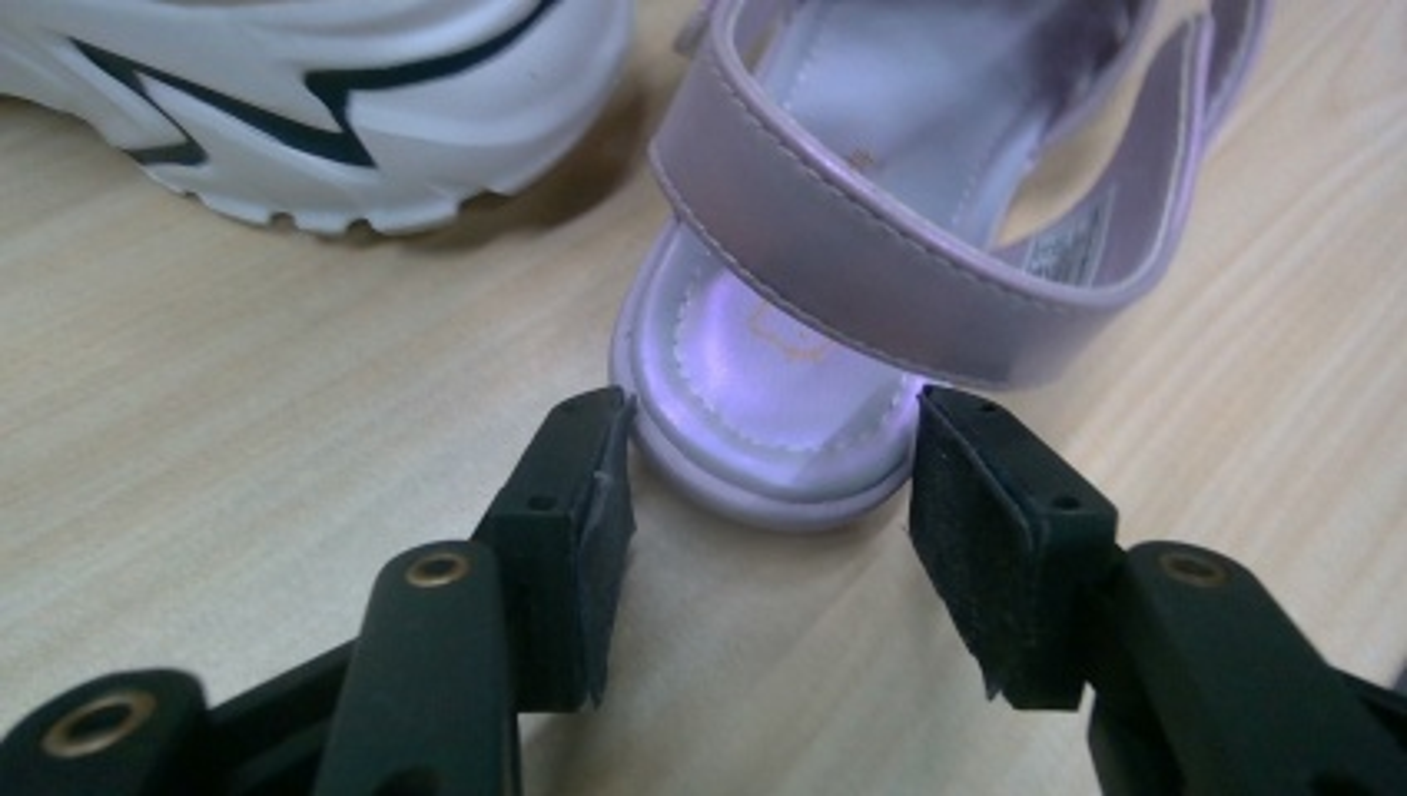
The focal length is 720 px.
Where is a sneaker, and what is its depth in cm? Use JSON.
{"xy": [333, 111], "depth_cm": 10.8}
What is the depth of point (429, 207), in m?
0.121
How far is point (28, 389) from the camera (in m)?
0.111
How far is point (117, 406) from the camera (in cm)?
11.2
